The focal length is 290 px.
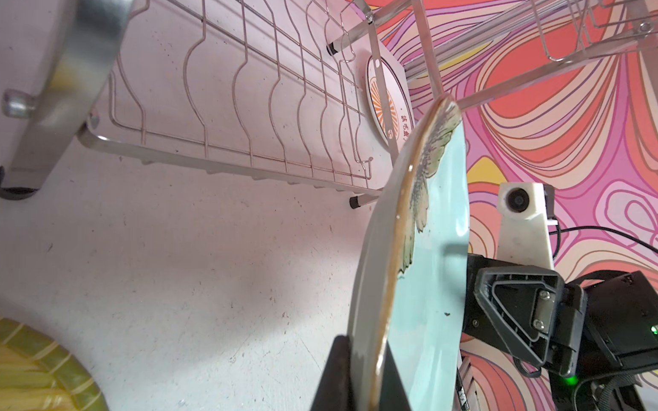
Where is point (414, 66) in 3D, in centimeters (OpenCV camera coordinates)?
(24.9, -37.6, 78.8)

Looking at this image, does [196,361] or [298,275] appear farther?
[298,275]

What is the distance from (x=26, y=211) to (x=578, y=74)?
2.807 ft

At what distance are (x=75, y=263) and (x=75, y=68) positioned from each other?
0.411 feet

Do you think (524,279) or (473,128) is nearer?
(524,279)

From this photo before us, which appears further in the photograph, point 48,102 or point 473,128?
point 473,128

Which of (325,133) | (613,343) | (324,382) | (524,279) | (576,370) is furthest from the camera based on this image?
(325,133)

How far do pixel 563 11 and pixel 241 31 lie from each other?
74.1 cm

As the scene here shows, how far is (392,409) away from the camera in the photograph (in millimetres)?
65

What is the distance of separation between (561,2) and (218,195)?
82.2 cm

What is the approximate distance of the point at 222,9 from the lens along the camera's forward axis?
273 mm

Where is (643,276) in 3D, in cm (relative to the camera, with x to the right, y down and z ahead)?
(26.8, 5.7, 21.8)

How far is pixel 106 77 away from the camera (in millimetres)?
90

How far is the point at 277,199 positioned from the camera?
29.2 cm

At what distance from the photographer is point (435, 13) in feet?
2.078

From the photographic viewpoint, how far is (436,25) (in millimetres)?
667

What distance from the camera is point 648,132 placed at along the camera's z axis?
19.35 inches

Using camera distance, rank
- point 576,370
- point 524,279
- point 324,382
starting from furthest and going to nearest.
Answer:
1. point 576,370
2. point 524,279
3. point 324,382

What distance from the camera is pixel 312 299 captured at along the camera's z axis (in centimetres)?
30.3

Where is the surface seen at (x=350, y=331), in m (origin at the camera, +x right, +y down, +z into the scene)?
(0.007, 0.033, 0.083)

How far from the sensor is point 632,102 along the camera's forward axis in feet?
1.665

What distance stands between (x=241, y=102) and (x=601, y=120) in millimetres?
711

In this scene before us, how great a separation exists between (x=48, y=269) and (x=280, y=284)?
6.06 inches
